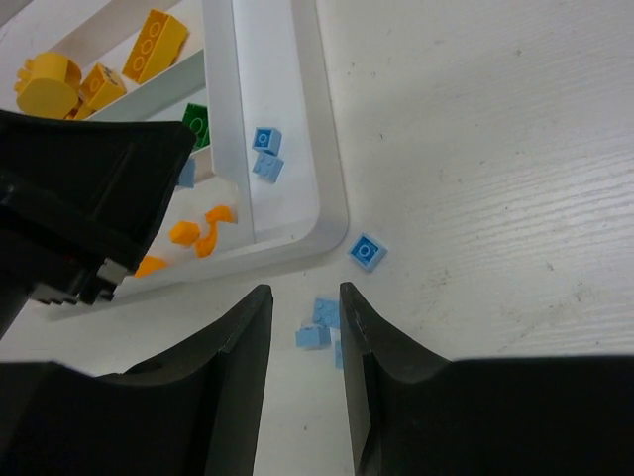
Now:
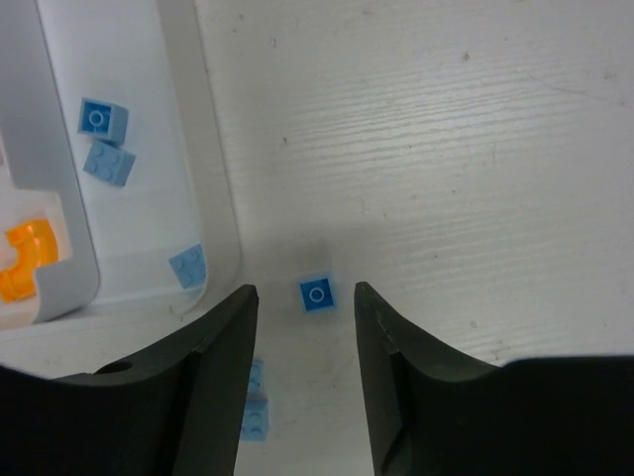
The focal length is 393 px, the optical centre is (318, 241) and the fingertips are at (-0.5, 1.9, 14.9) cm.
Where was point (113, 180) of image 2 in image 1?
[268, 175]
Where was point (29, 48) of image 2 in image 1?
[232, 103]
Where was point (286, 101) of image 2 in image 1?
[382, 109]
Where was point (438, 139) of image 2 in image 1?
[499, 114]
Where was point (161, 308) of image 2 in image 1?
[286, 236]
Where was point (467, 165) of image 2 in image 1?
[528, 130]
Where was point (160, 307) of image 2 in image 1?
[286, 235]
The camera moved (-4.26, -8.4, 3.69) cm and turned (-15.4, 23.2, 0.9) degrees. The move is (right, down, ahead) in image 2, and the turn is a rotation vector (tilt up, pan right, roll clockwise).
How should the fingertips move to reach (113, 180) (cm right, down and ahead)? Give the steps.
In image 1: (268, 175)
Lens distortion: small
With the camera's turn undone = (268, 175) rotated by (15.4, -23.2, -0.9) degrees = (69, 38)
Parallax in y = 38 - 180 = -142 px
Pixels from centre = 38 - 241 = -203 px
Depth = (focal length × move down - pixels from centre × move ahead) / parallax = (393 × (-8.4) - (-203) × 3.69) / (-142) = (-3301.2 - (-749.07)) / (-142) = -2552.13 / (-142) = 18.0 cm
Right of the camera = (x - centre x) × depth / focal length = (113 - 318) × 18.0 / 393 = -9.4 cm
Down from the camera = (y - centre y) × depth / focal length = (180 - 241) × 18.0 / 393 = -2.8 cm
Offset = (right, down, depth) - fingertips = (-9.4, -2.8, 18.0) - (-0.5, 1.9, 14.9) = (-8.9, -4.7, 3.1) cm
Would closing now pinch that exact spot? no
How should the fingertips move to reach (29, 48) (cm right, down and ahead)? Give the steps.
In image 1: (232, 103)
Lens distortion: small
With the camera's turn undone = (232, 103) rotated by (15.4, -23.2, -0.9) degrees = (-4, -80)
Parallax in y = -80 - 48 = -128 px
Pixels from centre = -80 - 241 = -321 px
Depth = (focal length × move down - pixels from centre × move ahead) / parallax = (393 × (-8.4) - (-321) × 3.69) / (-128) = (-3301.2 - (-1184.49)) / (-128) = -2116.71 / (-128) = 16.5 cm
Right of the camera ≈ -12.3 cm
Down from the camera ≈ -8.2 cm
Offset = (right, down, depth) - fingertips = (-12.3, -8.2, 16.5) - (-0.5, 1.9, 14.9) = (-11.8, -10.1, 1.6) cm
Would closing now pinch that exact spot? no
